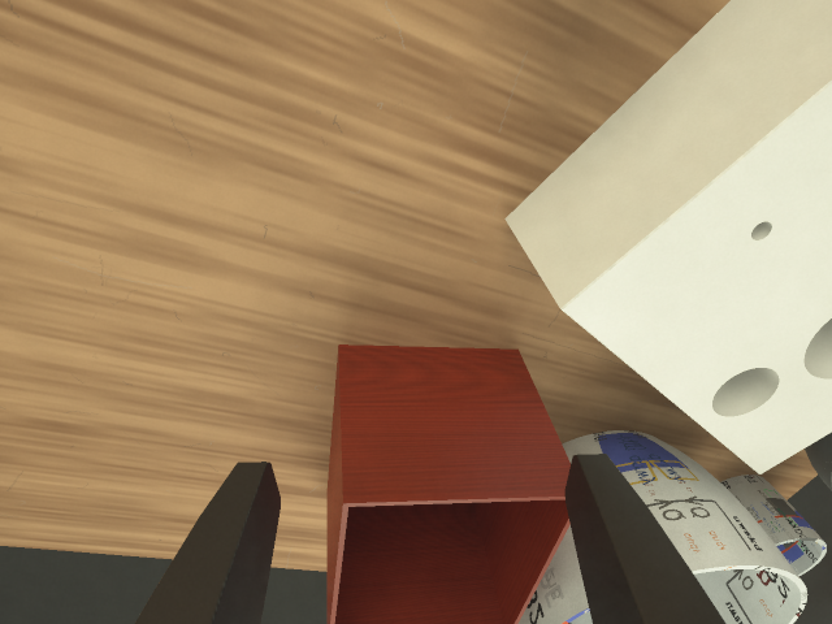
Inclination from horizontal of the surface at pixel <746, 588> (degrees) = 88
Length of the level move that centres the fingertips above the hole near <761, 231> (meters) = 0.11
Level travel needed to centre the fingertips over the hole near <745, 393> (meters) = 0.13
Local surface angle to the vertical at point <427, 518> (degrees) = 0
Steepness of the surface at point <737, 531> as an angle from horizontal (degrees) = 88
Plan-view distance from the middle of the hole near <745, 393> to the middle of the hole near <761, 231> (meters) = 0.07
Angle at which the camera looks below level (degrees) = 53
